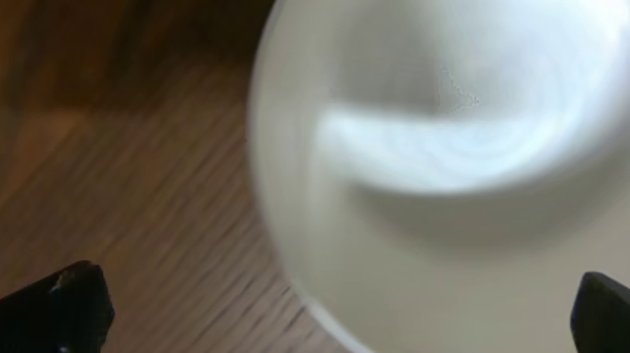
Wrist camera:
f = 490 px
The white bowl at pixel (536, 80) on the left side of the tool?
No.
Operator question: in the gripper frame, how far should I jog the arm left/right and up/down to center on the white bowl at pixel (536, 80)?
Right 5.7 centimeters, up 2.8 centimeters.
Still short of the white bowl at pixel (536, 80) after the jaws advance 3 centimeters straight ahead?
Yes.
